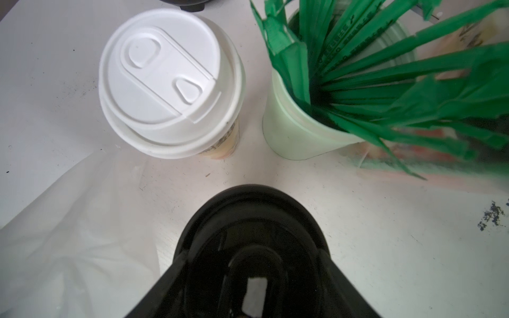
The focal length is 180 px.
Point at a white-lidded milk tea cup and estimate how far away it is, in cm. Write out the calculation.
Pixel: (165, 82)
Opposite edges: (98, 83), (244, 83)
Apparent size = 244 - 98 = 146 px
True size: about 8.2 cm
Distance from the camera = focal length * true size / apparent size = 180 * 8.2 / 146 = 10.1 cm
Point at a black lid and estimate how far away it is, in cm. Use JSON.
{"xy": [253, 215], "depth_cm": 8.8}
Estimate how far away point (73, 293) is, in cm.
25.4
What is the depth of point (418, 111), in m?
0.08
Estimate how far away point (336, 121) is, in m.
0.14
